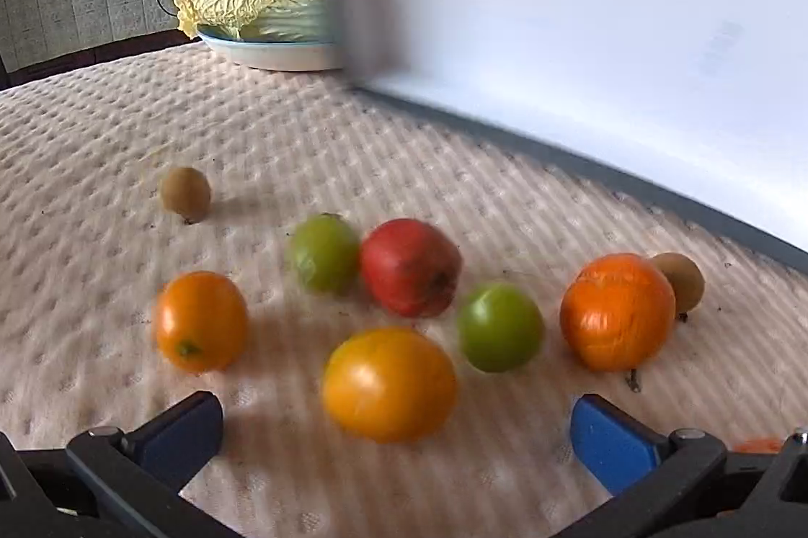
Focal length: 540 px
Prompt: A curtain drawn sideways across the camera's view hides the orange oval fruit seen at x=201, y=311 sooner than the red fruit seen at x=409, y=266. Was it drawn from the left or right?
Response: left

Prompt: Which side edge of the frame is the orange oval fruit seen at x=201, y=311 farthest from: right or left?
Response: right

